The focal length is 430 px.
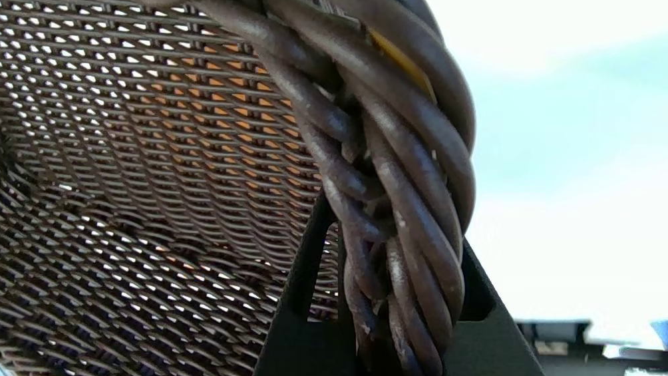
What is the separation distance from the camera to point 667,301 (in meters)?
0.359

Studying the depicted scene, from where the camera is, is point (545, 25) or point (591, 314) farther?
point (591, 314)

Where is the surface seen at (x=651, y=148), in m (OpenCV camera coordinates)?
(0.245, -0.031, 0.330)

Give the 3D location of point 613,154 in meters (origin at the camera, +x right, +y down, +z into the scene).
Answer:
(0.225, -0.027, 0.345)

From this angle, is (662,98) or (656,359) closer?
(662,98)

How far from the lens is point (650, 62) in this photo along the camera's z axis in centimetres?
31.3

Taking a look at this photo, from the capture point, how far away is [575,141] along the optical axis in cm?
35.6

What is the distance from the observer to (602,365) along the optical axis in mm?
387

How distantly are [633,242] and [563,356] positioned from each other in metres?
0.129

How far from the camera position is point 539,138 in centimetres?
37.0

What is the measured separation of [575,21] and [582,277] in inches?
8.77

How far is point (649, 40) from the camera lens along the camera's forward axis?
1.016 ft

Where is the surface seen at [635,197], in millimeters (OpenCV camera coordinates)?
(245, 8, 348)

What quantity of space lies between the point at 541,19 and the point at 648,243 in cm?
20.4

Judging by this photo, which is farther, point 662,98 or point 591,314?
point 591,314

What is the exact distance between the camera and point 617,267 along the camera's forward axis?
372 mm

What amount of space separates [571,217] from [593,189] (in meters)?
0.031

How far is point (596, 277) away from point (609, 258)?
0.071 feet

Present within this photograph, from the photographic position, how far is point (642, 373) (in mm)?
373

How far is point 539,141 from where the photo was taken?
0.371m

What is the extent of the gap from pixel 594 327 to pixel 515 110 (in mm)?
220
